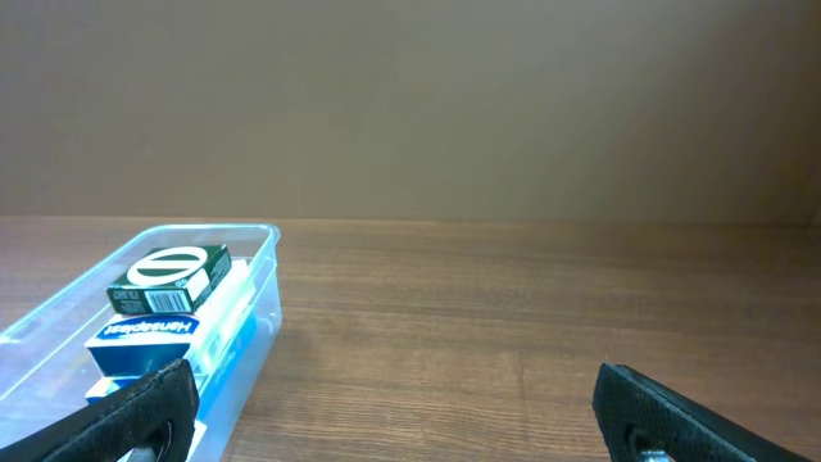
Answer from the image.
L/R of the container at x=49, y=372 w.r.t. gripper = left
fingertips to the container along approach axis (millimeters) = 150
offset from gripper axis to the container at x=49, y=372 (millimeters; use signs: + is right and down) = [-254, 142]
